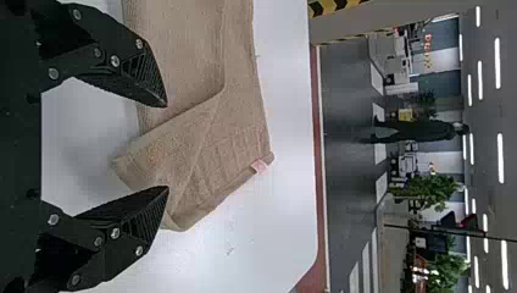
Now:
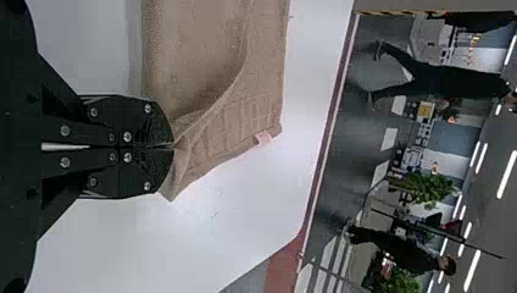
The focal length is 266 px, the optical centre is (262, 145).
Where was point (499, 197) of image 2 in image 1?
[502, 181]
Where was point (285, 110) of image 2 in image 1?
[273, 138]
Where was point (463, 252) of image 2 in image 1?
[489, 246]
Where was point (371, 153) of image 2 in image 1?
[366, 168]
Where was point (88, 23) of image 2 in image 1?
[90, 95]
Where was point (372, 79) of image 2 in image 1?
[347, 100]
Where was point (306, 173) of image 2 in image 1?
[308, 195]
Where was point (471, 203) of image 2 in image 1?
[478, 194]
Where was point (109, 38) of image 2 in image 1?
[108, 104]
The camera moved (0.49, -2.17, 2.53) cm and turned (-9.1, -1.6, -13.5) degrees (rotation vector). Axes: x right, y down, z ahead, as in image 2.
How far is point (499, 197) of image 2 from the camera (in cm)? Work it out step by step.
Same point in image 1: (502, 181)
Lens distortion: small
Without the rotation = (502, 181) rotated by (9.1, 1.6, 13.5) degrees = (499, 195)
Shift in y = 195 - 197 = -2 px, too small to triangulate
Depth by eye ≈ 659.3 cm
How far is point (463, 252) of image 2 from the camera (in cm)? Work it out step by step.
Same point in image 1: (489, 246)
Lens distortion: small
Without the rotation = (489, 246) rotated by (9.1, 1.6, 13.5) degrees = (464, 250)
Shift in y = 250 - 252 = -2 px, too small to triangulate
Depth by eye ≈ 826.0 cm
